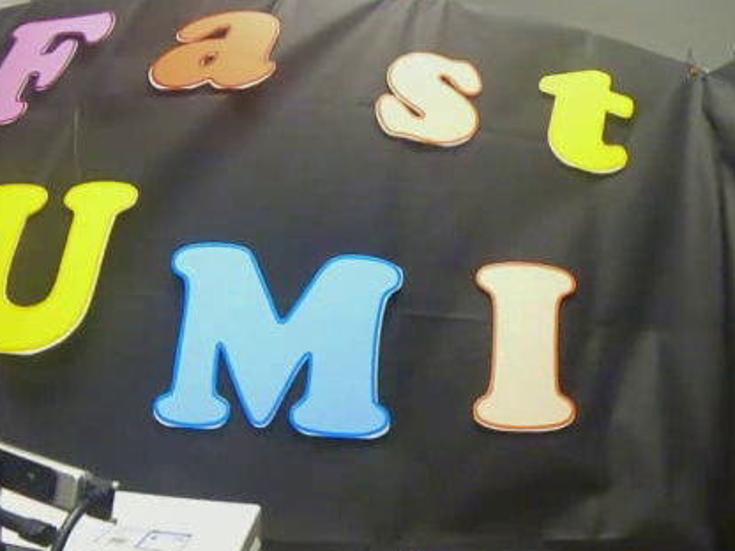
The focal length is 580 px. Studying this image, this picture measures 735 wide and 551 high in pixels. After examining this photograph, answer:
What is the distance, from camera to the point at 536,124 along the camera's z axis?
102.5 cm

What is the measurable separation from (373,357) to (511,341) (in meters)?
0.222

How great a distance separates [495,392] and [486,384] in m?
0.021

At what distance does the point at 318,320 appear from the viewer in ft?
2.839

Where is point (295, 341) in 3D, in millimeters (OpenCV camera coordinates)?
(-109, 109, 851)

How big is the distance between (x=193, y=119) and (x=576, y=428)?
0.894 metres

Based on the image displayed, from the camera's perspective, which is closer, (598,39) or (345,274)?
(345,274)

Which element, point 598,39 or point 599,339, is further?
point 598,39

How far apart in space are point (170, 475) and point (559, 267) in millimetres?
731

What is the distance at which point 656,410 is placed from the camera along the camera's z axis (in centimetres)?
82.7

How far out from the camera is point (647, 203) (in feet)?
3.199

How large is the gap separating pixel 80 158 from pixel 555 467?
1.013 m

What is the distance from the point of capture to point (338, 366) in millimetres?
845

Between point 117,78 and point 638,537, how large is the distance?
1340 millimetres

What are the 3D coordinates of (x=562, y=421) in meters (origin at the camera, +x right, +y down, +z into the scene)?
(0.309, 0.260, 0.836)

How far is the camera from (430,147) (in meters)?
0.981

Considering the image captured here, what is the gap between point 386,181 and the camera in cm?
95.0

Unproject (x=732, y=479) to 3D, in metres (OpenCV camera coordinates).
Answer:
(0.559, 0.342, 0.690)

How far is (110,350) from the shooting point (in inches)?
32.16

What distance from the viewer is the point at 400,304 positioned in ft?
2.896
